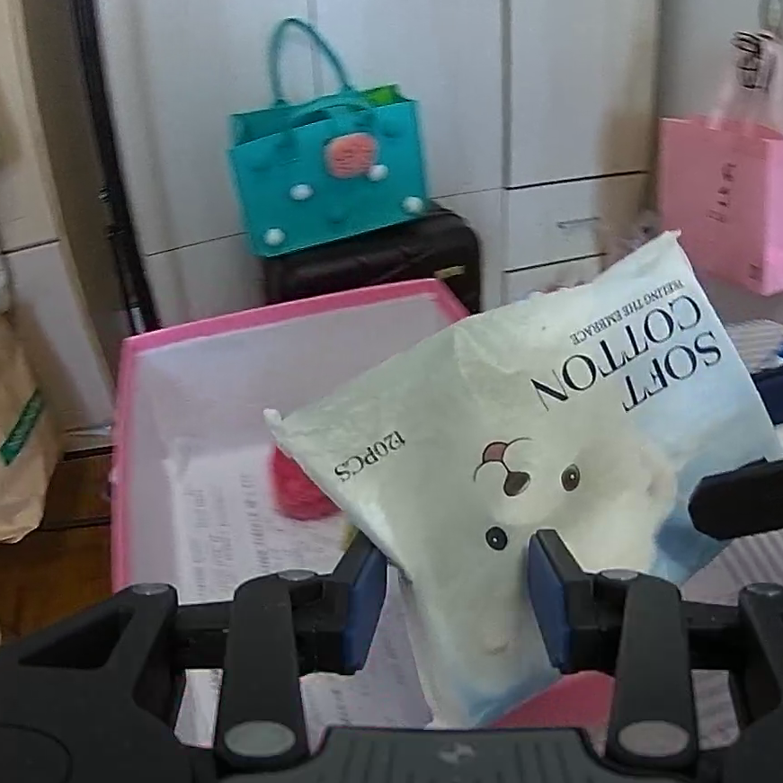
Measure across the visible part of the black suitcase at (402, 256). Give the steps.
Physical size ≈ 29.5 cm
Endpoints: (299, 252), (480, 260)
Size in the image = √((480 − 299)² + (260 − 252)²) = 181 px
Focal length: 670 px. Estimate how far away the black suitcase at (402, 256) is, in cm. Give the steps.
Depth = focal length × physical size ÷ size in the image = 670 × 29.5 ÷ 181 = 109.2 cm
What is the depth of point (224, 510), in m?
0.404
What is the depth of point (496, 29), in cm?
108.1
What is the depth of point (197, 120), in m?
0.989
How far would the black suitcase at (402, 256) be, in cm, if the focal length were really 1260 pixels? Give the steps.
Depth = focal length × physical size ÷ size in the image = 1260 × 29.5 ÷ 181 = 205.4 cm
